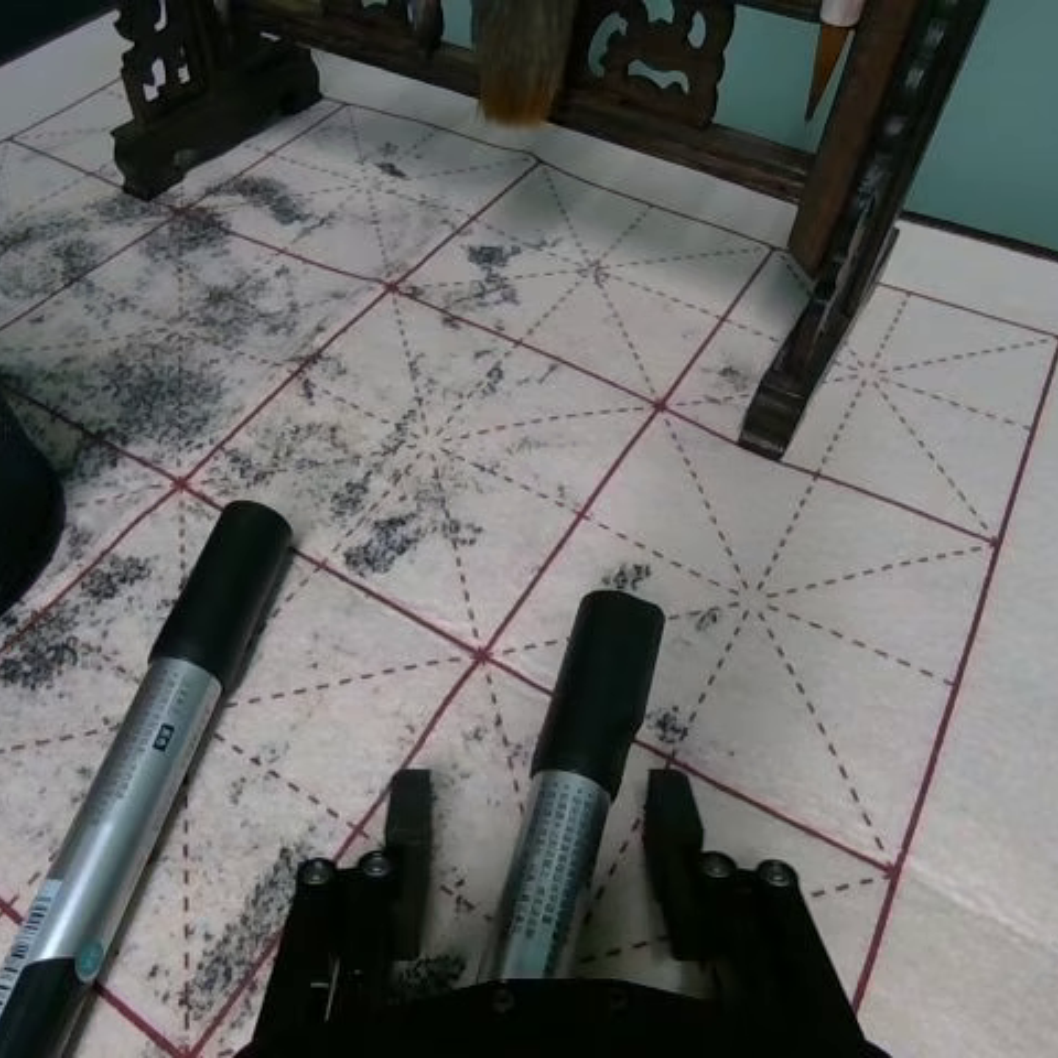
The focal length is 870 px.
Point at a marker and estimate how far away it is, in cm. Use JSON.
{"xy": [31, 1008], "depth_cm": 15.1}
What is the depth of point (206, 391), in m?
0.27
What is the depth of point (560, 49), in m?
0.24
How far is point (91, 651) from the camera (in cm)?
21.1
